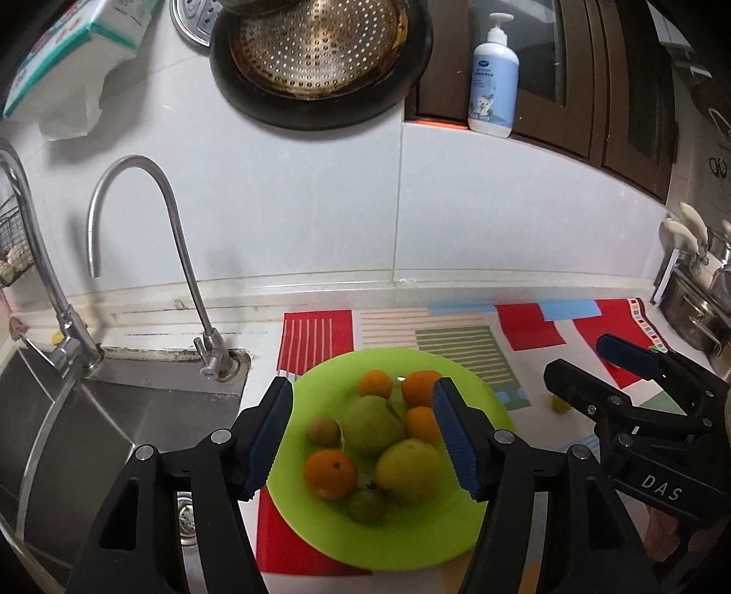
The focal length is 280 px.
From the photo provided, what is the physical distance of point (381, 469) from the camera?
0.175m

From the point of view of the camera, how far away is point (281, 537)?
0.492 feet

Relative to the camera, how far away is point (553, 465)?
0.061 metres

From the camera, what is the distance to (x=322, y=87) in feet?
0.643

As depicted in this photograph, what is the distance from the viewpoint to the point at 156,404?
27.1 cm

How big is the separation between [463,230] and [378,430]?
270 millimetres

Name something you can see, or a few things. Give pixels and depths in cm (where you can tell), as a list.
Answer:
- steel sink (91,425)
- round lime-green plastic plate (491,402): 24.6 cm

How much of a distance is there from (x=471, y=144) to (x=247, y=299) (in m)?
0.349

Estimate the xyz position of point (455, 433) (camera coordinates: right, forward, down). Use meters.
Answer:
(0.032, 0.087, 0.043)

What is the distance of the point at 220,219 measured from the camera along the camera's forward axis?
0.302 m

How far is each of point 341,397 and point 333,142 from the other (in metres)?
0.266

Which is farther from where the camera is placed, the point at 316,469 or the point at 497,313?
the point at 497,313

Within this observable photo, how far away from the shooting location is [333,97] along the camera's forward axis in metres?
0.206

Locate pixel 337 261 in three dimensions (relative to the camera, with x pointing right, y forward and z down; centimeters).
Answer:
(-3.1, 35.5, -6.3)

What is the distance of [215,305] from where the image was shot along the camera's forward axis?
35.8 centimetres

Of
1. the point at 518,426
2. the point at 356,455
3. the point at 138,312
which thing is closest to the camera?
the point at 356,455

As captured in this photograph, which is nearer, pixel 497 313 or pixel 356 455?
pixel 356 455

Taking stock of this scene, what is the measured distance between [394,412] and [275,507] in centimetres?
12.4
